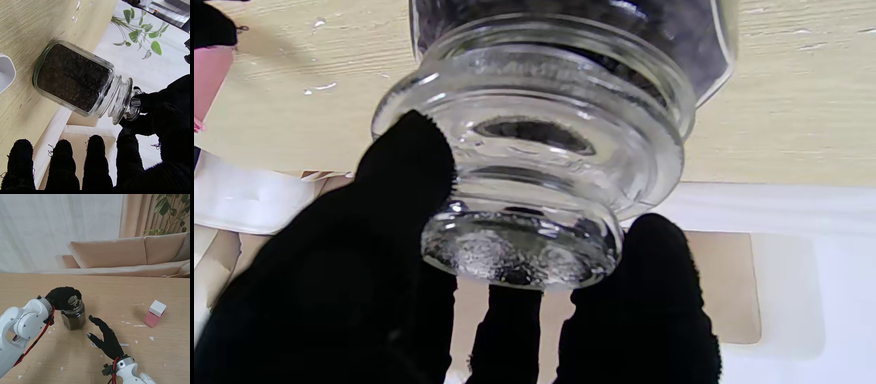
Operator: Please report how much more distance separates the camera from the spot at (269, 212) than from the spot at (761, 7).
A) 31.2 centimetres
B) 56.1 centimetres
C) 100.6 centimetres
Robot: B
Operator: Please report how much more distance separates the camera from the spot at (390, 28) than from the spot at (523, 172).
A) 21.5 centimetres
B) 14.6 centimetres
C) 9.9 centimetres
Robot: A
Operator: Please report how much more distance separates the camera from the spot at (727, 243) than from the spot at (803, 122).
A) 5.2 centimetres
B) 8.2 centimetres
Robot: B
